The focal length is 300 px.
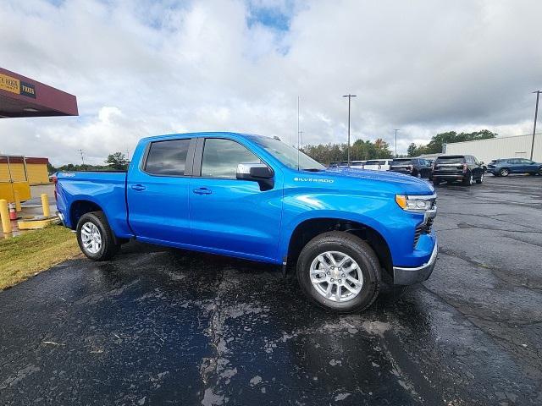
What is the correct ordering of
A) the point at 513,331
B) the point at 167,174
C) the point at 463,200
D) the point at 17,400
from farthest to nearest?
the point at 463,200 > the point at 167,174 > the point at 513,331 > the point at 17,400

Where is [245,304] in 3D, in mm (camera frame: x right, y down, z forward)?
(-278, 1090, 3275)

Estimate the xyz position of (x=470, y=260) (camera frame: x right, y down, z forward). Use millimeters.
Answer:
(3032, 869, 4625)

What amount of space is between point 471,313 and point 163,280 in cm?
350

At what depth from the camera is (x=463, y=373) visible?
2201 mm

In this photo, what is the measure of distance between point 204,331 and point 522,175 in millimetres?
38369

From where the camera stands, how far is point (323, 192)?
3037mm

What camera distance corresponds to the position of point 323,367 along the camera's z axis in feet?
7.51

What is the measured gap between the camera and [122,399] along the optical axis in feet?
6.58

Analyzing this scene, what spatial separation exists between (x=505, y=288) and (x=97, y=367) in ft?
14.0

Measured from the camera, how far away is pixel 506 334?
2.68 meters

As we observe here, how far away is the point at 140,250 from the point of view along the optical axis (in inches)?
208

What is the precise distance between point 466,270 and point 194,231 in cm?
371

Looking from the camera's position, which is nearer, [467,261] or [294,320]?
[294,320]

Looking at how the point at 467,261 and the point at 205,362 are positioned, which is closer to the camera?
the point at 205,362

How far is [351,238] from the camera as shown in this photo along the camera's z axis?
9.86 feet

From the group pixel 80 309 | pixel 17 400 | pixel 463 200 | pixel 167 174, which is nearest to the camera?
pixel 17 400

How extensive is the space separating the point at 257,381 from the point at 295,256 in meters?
1.51

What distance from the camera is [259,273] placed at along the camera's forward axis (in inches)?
162

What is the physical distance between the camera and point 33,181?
35.8m

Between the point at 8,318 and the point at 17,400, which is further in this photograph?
the point at 8,318

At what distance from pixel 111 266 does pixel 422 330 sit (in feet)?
13.7

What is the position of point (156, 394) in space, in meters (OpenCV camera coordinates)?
(-0.77, 1.29, 2.04)
